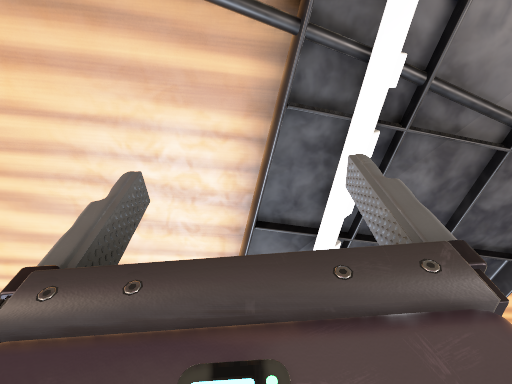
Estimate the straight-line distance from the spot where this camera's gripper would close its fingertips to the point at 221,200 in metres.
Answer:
0.27

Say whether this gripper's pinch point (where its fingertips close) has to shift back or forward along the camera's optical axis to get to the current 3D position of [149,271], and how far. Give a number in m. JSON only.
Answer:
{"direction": "back", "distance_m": 0.089}

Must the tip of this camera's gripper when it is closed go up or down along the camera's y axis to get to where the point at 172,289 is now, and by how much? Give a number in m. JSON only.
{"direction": "down", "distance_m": 0.030}

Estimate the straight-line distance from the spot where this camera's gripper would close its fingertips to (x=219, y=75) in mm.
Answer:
218

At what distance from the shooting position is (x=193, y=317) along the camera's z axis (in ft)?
0.20

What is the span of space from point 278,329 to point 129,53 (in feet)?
1.14

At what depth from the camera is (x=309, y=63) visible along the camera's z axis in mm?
331

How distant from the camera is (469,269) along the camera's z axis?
68mm

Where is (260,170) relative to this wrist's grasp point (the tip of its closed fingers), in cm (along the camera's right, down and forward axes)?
(1.2, -2.1, 22.9)

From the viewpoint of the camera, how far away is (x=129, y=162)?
38.8 cm

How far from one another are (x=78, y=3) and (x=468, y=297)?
1.256 ft

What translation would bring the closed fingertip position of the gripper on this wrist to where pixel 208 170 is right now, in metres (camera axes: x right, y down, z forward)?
(-0.059, -0.022, 0.238)

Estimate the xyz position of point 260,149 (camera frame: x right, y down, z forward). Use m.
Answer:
(0.006, -0.056, 0.390)

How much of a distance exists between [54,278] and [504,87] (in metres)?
0.48

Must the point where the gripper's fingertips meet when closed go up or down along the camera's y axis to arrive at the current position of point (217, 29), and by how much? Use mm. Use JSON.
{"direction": "up", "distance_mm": 165}

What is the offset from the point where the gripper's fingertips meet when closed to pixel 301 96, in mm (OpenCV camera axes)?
(60, -106, 187)

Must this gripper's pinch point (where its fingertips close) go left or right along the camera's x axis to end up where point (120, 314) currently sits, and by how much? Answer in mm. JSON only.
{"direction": "left", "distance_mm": 24}

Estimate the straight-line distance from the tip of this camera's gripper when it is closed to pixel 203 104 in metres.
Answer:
0.22

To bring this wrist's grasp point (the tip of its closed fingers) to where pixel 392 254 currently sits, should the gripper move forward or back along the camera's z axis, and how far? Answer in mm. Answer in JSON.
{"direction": "back", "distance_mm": 89}

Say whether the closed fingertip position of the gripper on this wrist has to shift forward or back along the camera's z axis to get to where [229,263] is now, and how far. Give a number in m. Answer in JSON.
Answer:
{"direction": "back", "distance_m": 0.088}
